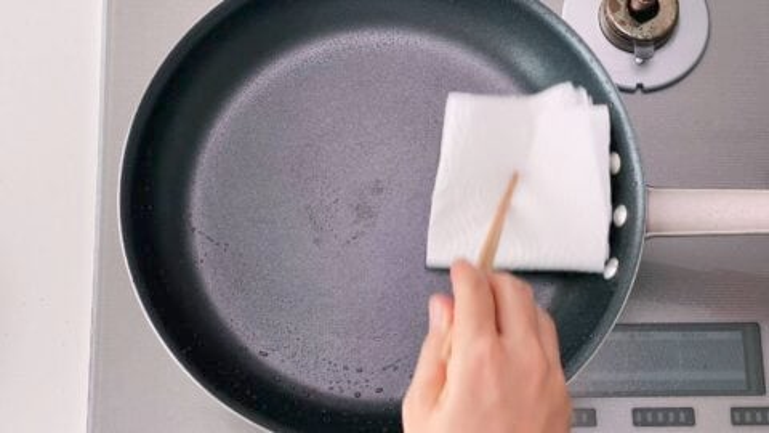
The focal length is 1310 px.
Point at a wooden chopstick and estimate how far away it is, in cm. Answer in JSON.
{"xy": [491, 242], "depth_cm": 63.8}
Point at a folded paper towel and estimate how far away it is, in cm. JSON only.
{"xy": [543, 186], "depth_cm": 70.7}
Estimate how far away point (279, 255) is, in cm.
73.9
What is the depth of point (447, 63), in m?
0.762
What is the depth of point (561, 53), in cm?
73.5
